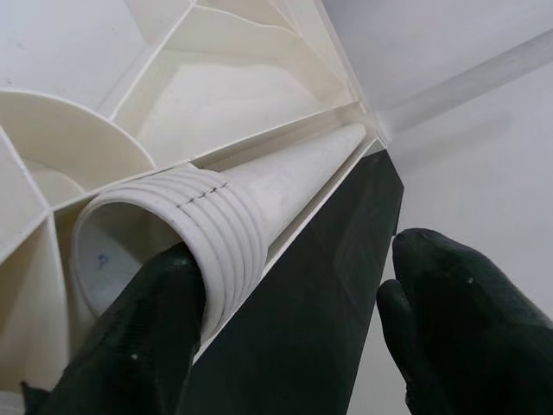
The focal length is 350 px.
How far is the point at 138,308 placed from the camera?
65 millimetres

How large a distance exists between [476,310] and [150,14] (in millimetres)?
185

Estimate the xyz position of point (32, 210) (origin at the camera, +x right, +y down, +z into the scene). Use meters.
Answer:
(-0.054, 0.001, 0.077)

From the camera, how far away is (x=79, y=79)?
133 millimetres

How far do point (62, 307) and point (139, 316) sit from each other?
25 mm

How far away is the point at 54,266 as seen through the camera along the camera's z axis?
0.254ft

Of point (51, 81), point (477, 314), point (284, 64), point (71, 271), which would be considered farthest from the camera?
point (284, 64)

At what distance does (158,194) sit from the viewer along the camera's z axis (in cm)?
7.9

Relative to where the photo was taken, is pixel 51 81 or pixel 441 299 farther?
pixel 51 81

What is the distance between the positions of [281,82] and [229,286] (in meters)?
0.252

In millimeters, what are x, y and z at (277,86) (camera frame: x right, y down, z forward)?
(-1, -100, 293)

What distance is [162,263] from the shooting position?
2.89 inches

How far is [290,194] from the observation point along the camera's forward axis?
5.33 inches

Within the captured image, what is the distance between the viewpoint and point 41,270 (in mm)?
76

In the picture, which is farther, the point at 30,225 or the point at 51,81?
the point at 51,81

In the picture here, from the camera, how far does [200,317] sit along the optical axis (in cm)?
7.9

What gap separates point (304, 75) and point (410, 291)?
297mm

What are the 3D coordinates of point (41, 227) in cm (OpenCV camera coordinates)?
(-5.2, 0.4, 7.7)

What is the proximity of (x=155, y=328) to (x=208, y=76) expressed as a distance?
16.5 centimetres

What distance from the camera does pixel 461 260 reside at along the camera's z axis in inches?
2.78

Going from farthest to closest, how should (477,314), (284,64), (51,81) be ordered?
1. (284,64)
2. (51,81)
3. (477,314)

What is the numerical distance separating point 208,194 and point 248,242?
1.6 centimetres
